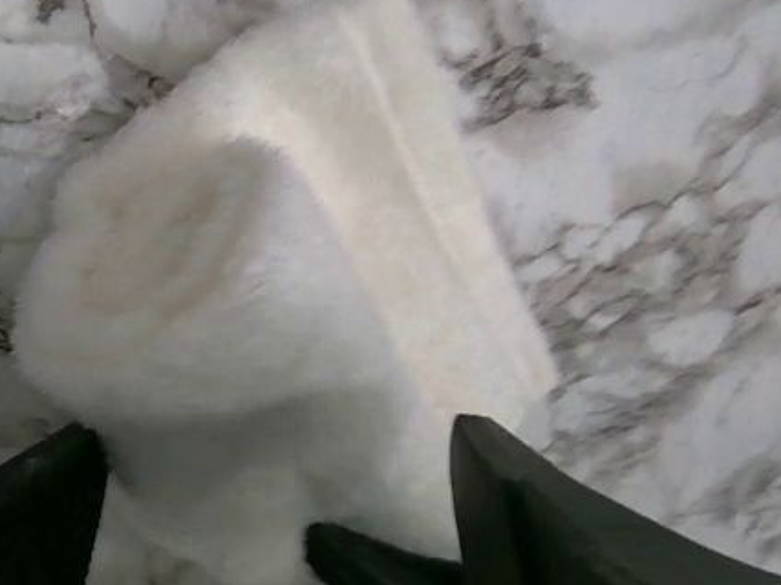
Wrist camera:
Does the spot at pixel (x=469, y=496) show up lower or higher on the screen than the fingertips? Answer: lower
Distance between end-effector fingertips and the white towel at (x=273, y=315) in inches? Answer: 0.9 inches
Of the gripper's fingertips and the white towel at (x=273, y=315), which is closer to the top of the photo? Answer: the white towel at (x=273, y=315)
